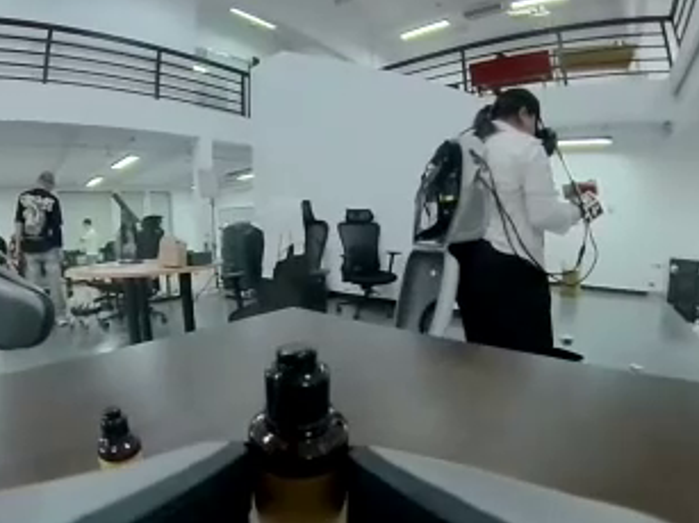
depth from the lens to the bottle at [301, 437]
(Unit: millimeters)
Approximately 94 mm
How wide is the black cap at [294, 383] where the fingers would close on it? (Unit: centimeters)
Approximately 1.7 cm
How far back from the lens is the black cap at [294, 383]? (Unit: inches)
Approximately 3.7 in
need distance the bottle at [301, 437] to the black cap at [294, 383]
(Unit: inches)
Approximately 0.7 in
